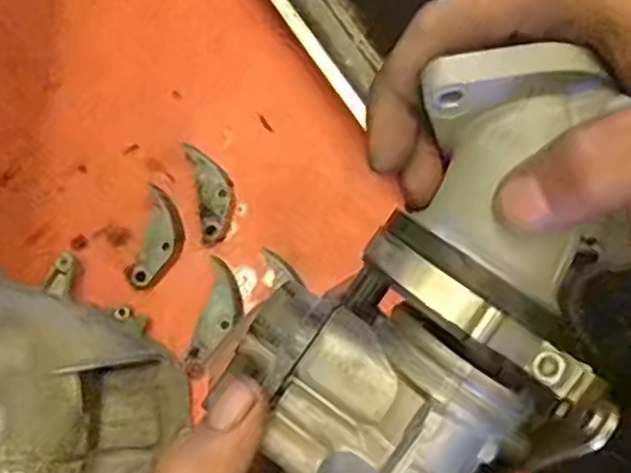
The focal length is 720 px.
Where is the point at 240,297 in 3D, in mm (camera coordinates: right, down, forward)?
(-63, 51, 601)

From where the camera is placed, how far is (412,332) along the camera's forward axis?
0.188m

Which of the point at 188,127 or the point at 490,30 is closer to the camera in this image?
the point at 490,30

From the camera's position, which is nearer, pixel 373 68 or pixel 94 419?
pixel 94 419

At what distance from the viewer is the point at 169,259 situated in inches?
23.86

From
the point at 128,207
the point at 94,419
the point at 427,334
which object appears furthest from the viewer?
the point at 128,207

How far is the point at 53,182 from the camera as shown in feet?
2.099

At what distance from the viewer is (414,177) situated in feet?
0.661

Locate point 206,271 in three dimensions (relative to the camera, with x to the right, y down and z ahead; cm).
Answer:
(-9.2, 3.0, 60.7)

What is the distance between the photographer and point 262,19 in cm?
65.8

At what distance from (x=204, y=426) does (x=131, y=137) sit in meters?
0.504

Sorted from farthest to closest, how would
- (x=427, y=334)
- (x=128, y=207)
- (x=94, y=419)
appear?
1. (x=128, y=207)
2. (x=94, y=419)
3. (x=427, y=334)

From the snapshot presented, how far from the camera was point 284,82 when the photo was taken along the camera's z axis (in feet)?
2.120

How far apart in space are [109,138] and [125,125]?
0.062ft

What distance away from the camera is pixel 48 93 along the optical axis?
0.664 meters

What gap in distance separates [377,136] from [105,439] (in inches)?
17.85

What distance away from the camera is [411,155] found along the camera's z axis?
199mm

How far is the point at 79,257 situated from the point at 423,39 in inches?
19.25

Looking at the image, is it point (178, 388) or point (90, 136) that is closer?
point (178, 388)

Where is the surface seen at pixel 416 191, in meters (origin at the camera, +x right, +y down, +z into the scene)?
(0.029, -0.013, 0.202)

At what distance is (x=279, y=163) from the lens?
2.073 feet

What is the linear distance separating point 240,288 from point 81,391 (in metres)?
0.149
